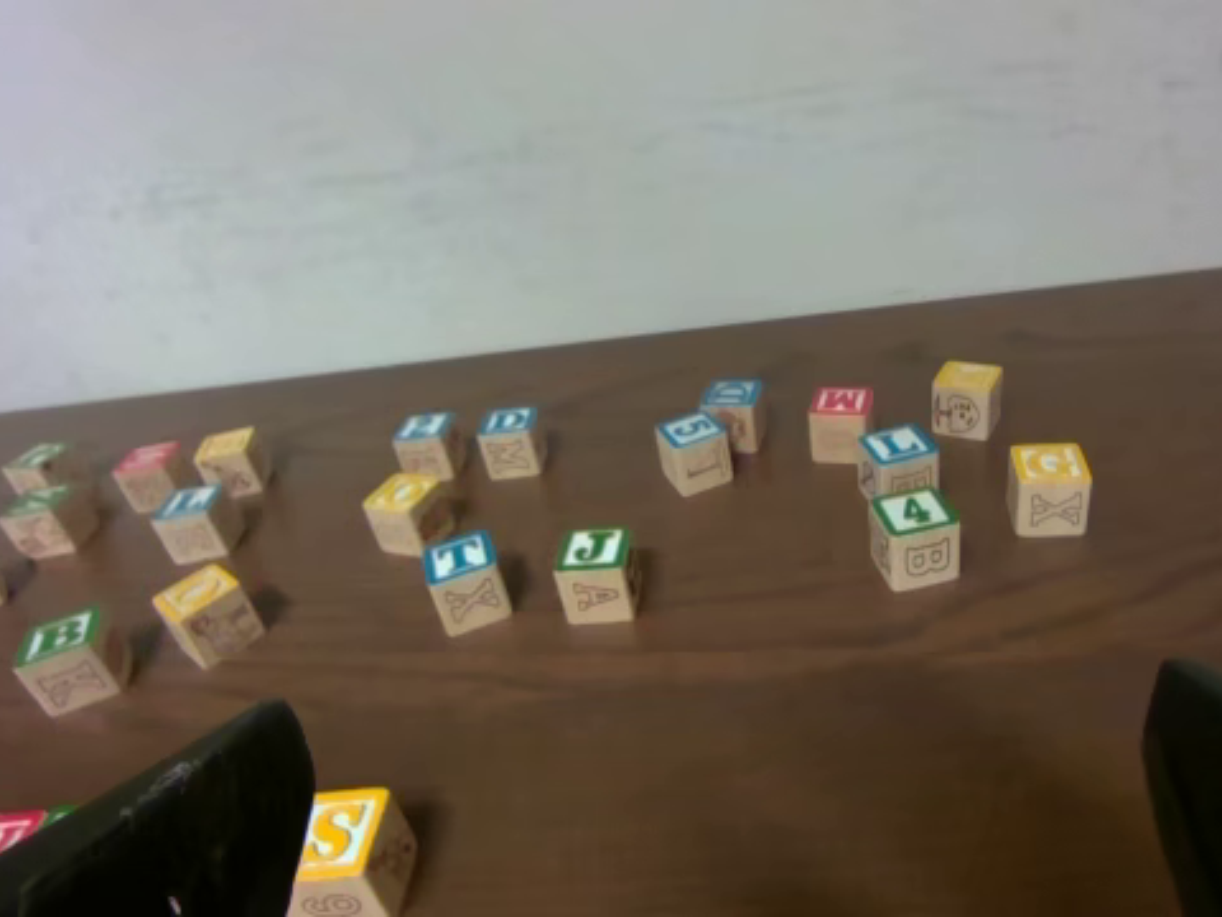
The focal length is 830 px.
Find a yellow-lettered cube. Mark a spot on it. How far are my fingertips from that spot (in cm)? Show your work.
Where the fingertips would meet: at (700, 758), depth ≈ 9.5 cm
Yellow-lettered cube: at (204, 607), depth ≈ 36.0 cm
Forward = object depth − fingertip depth = 36.0 − 9.5 = 26.5 cm
Right of the fingertips ≈ -21.8 cm
Down from the fingertips ≈ 3.2 cm
Total distance = √(forward² + right² + down²) = √(26.5² + (-21.8)² + 3.2²) = 34.5 cm
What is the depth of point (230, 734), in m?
0.083
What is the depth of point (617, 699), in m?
0.323
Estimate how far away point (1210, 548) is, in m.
0.347
